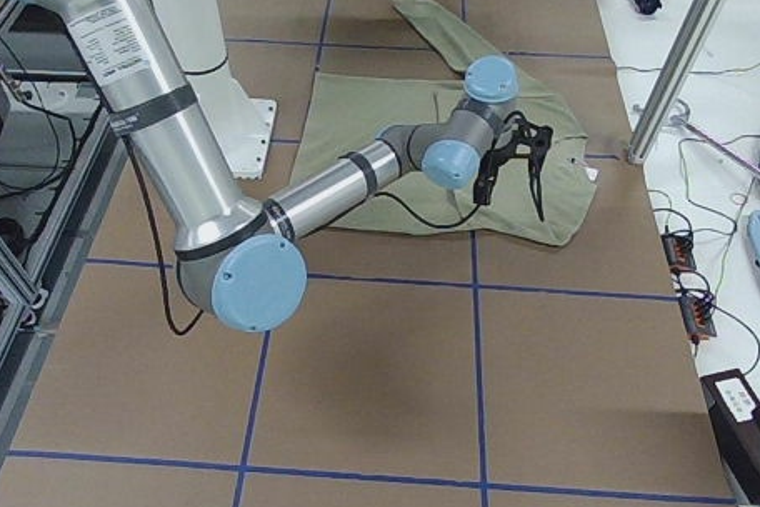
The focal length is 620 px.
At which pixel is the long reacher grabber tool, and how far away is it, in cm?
(680, 119), 167.4 cm
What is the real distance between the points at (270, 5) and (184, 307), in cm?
107.0
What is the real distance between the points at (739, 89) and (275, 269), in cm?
169.3
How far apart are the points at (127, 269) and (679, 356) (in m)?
1.086
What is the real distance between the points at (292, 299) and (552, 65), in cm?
125.6
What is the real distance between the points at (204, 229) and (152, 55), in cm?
18.1
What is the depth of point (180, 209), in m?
0.677
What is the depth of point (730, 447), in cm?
110.0
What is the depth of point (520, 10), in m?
1.808
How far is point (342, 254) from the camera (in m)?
1.278
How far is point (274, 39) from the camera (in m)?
1.718
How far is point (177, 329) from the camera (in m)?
1.170
